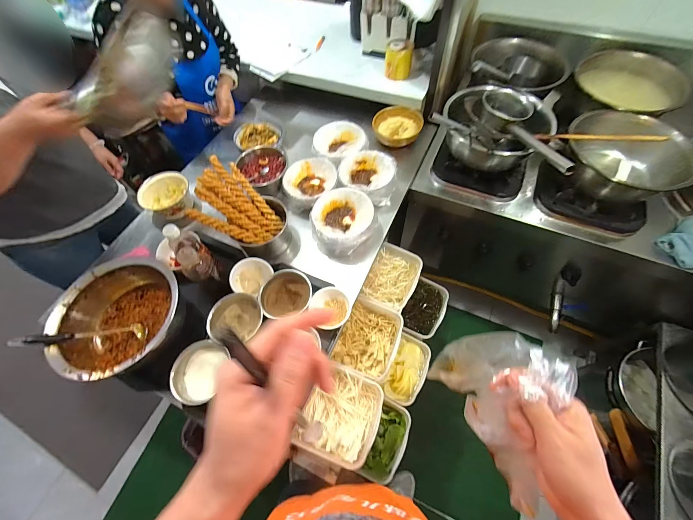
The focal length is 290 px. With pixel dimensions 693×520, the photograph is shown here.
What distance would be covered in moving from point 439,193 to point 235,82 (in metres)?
0.880

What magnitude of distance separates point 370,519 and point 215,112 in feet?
4.253

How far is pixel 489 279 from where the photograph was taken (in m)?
1.445

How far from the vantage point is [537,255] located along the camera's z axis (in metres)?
1.296

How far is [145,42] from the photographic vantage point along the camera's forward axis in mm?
459

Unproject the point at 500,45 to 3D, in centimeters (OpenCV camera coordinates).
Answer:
(55.7, -77.5, 105.7)

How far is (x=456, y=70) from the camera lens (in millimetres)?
1159

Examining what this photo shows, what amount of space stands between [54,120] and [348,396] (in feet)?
2.912

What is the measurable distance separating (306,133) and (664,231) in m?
1.226

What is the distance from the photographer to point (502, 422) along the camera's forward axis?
1.035 ft

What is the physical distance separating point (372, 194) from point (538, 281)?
0.937 meters

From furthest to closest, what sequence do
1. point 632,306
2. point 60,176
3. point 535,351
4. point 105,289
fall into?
point 632,306 → point 60,176 → point 105,289 → point 535,351

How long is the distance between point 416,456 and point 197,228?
1.298 meters

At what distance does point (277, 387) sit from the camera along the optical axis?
0.682 feet

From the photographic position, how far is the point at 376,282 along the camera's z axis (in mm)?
879

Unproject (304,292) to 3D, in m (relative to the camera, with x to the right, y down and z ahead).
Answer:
(-0.109, 0.085, 0.756)

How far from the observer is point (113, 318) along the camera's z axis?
2.502ft

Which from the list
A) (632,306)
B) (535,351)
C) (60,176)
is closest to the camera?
(535,351)

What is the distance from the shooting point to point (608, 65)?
1040 mm

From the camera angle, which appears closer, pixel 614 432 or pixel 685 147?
pixel 685 147

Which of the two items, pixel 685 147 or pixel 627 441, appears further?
pixel 627 441

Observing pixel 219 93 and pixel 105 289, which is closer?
pixel 105 289

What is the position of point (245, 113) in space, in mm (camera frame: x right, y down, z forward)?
(-418, -602, 1203)
